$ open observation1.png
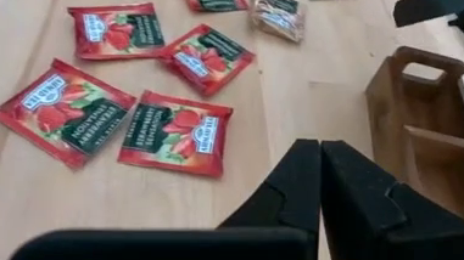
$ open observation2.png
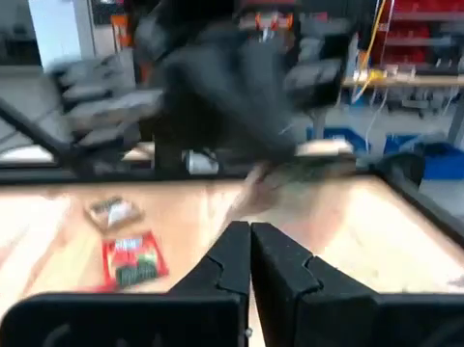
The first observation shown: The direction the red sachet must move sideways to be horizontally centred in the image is right.
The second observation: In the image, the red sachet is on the left.
